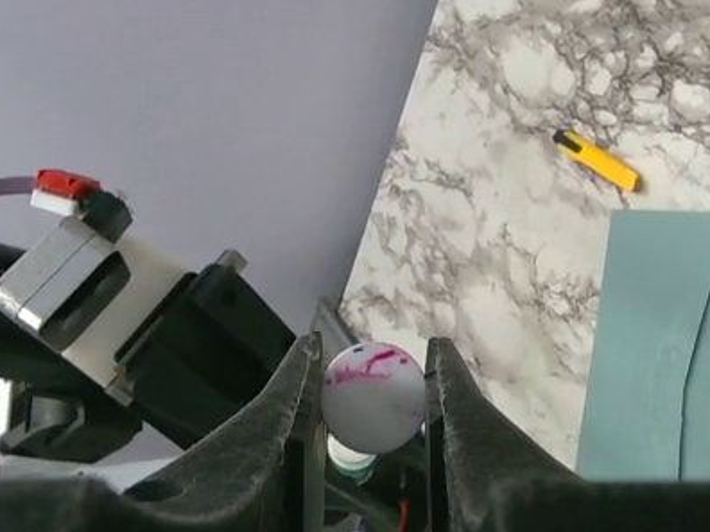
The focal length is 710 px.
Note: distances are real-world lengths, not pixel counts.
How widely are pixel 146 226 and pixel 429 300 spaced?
334 millimetres

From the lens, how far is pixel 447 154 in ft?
2.316

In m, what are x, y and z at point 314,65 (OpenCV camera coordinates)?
(-0.044, -0.225, 0.792)

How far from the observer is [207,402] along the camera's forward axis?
292 millimetres

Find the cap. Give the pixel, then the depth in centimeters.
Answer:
(373, 396), 12.4 centimeters

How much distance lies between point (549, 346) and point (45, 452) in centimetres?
35.3

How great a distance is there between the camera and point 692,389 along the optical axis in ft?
1.374

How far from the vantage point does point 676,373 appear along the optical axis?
0.430 metres

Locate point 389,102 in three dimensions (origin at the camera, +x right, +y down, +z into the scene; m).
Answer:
(0.043, -0.196, 0.840)

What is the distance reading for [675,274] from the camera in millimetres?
440

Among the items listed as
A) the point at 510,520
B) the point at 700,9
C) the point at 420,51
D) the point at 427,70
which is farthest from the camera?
the point at 420,51

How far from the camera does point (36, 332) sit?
26.3 centimetres

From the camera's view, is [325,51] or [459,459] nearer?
[459,459]

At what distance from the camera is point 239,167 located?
81.3cm

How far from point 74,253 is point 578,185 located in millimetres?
386

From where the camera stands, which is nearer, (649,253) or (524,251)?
(649,253)

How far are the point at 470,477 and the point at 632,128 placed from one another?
0.470 m

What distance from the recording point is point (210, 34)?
29.22 inches
